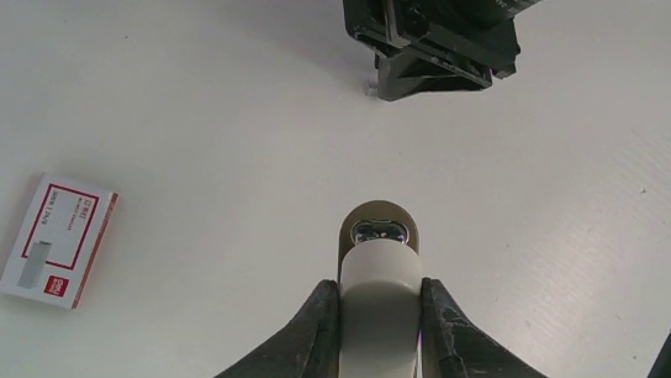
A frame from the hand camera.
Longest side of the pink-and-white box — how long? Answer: 68 mm.
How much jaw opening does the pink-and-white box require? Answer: 40 mm.
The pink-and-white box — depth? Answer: 293 mm.
